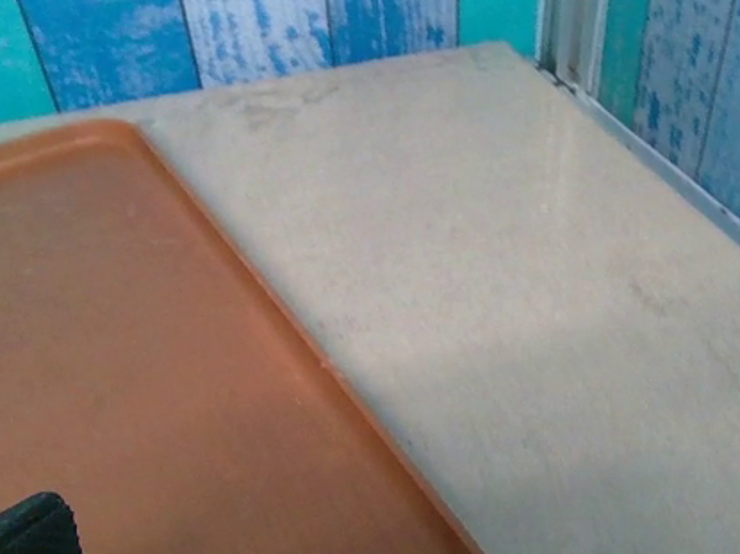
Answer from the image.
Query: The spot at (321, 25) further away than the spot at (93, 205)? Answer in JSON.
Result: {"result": true}
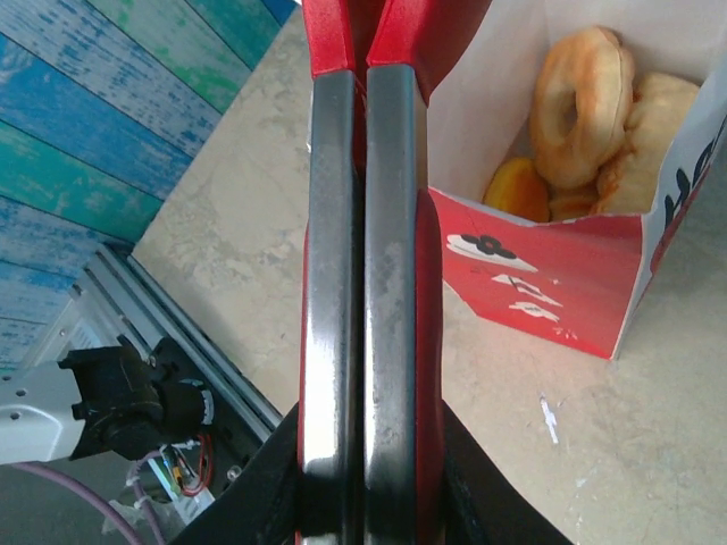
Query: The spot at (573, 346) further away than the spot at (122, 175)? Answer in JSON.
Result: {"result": false}
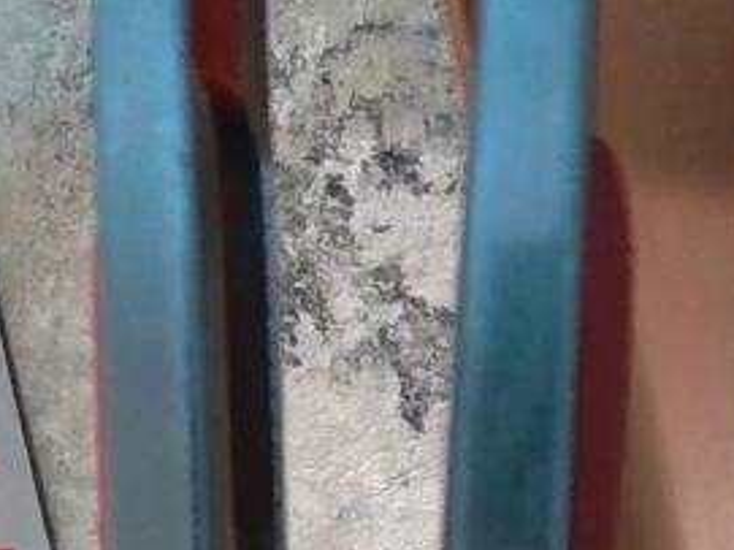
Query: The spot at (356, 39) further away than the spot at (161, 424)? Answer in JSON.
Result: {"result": true}
